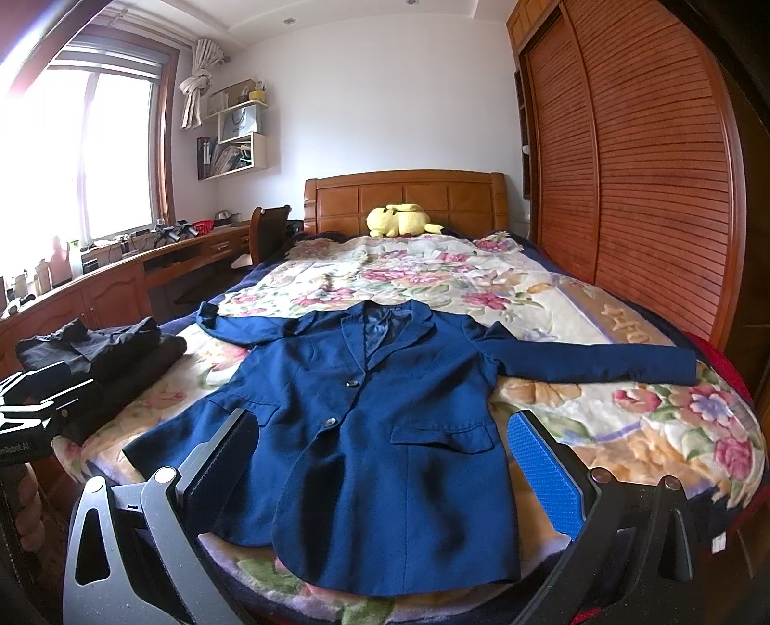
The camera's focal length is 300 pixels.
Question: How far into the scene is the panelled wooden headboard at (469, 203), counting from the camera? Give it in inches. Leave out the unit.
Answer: 70.2

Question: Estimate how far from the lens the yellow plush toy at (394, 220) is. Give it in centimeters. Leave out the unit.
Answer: 168.6

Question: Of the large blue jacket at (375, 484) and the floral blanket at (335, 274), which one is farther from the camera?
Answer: floral blanket

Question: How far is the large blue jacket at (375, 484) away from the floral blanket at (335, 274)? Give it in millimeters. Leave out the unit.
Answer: 1049

